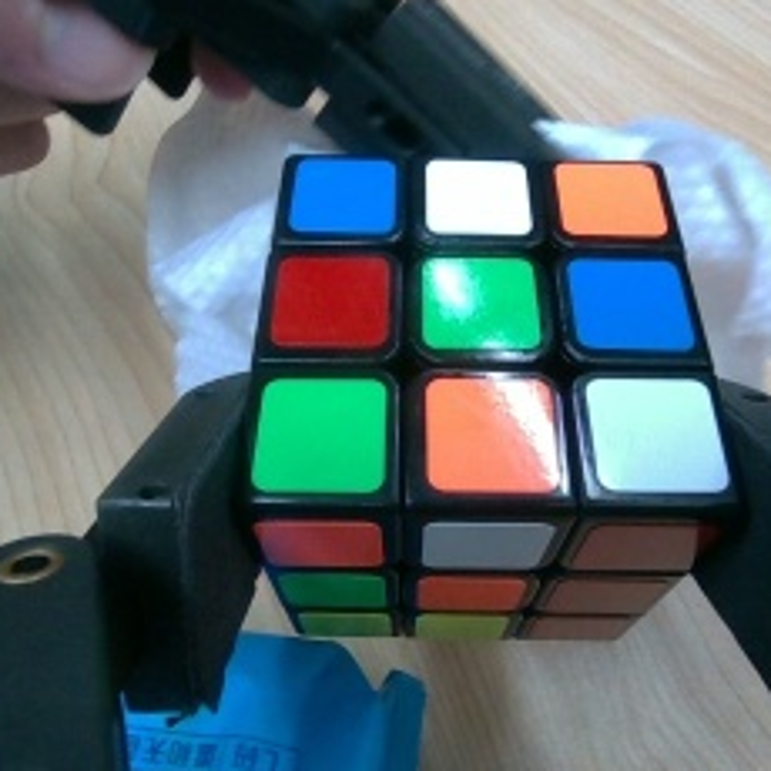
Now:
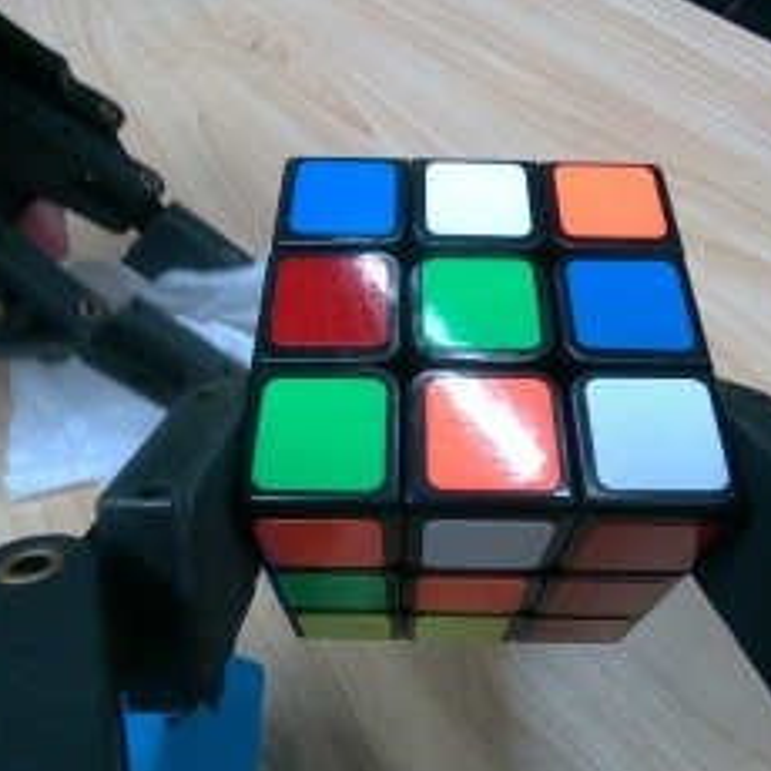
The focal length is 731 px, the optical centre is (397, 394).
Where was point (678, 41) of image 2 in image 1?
out of view
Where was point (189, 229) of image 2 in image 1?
hidden
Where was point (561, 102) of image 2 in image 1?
[736, 96]
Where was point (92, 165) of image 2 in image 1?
moved
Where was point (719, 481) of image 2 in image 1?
on the gripper
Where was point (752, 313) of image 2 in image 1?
out of view
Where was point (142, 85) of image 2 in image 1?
hidden
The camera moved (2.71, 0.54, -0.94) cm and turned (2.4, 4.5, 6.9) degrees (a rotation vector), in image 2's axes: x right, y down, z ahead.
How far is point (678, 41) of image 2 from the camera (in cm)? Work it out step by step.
Same point in image 1: out of view, so can't triangulate
Estimated depth: about 34.4 cm
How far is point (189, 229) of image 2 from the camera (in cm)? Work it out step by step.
Same point in image 1: hidden, so can't triangulate
Estimated depth: about 20.1 cm
